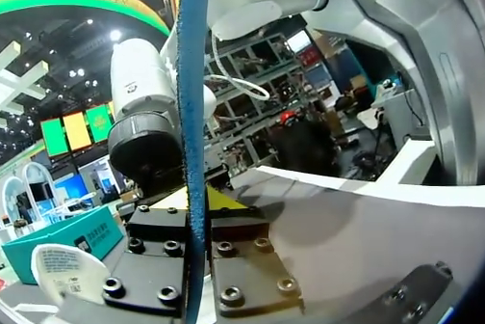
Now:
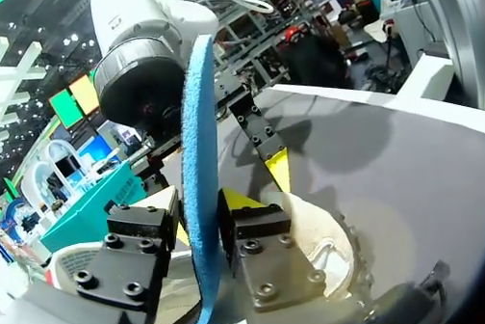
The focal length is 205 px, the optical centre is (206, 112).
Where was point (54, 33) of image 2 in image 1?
[63, 60]
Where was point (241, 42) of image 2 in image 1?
[236, 120]
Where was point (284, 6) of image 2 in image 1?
[284, 89]
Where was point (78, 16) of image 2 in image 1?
[89, 53]
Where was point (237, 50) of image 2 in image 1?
[231, 127]
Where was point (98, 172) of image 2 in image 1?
[69, 208]
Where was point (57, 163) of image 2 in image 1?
[31, 185]
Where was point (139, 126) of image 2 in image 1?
[133, 179]
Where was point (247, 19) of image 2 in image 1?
[246, 98]
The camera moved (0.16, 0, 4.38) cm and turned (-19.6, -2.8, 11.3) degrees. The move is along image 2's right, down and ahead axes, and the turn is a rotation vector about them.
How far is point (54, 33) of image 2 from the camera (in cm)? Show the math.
Match in image 1: (63, 60)
Lens distortion: too large to triangulate
Depth ≈ 457.9 cm
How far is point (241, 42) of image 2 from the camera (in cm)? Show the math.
Match in image 1: (236, 120)
Lens distortion: small
With the camera's turn undone = (236, 120) rotated by (19.6, 2.8, -11.3) degrees = (242, 40)
Shift in y = 40 - 42 = -2 px, too small to triangulate
Depth ≈ 217.9 cm
